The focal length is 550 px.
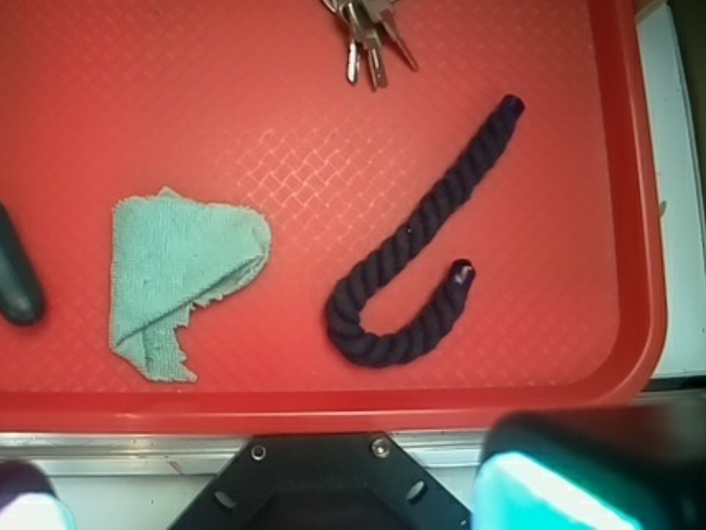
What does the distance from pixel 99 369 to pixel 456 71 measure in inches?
10.02

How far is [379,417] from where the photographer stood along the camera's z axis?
0.881 ft

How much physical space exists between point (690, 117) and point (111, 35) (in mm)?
343

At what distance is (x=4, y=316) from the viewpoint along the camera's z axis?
0.253 m

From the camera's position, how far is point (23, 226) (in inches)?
10.58

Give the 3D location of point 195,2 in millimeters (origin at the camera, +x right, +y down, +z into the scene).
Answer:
(-88, -149, 296)

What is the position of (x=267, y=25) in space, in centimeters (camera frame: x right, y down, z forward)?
(-4.7, -13.5, 30.1)

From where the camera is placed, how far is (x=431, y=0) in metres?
0.317

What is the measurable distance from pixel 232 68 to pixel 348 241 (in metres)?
0.115

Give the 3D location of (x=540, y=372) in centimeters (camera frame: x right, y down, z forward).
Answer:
(10.1, 5.8, 30.3)

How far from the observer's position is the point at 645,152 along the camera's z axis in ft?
1.019

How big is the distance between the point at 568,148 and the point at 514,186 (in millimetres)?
40

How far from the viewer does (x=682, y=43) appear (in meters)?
0.341

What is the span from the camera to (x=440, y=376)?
0.295m

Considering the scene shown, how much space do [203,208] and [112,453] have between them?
0.447 ft

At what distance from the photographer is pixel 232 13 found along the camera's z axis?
29.8 cm

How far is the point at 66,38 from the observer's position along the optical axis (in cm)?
28.3

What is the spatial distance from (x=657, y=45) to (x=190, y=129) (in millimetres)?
285
